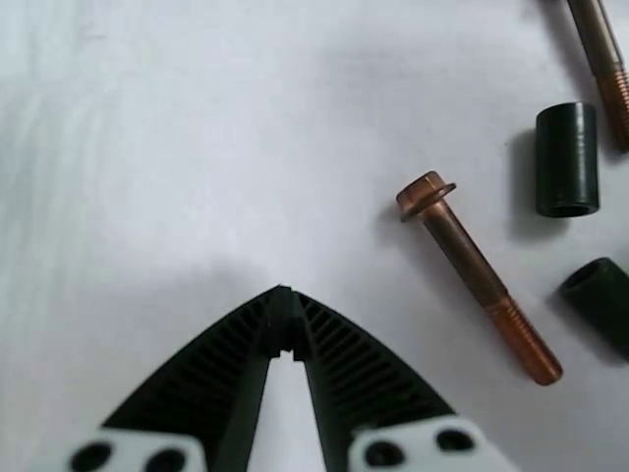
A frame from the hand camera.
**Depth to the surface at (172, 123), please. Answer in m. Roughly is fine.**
0.16 metres.

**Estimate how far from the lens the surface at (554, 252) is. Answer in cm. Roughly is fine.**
15 centimetres.

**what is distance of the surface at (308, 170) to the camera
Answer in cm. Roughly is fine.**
16 centimetres.

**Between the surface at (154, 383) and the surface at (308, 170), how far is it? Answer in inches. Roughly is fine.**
4 inches.

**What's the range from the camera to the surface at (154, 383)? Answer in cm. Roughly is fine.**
9 centimetres.

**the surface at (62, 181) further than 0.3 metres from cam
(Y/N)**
N.

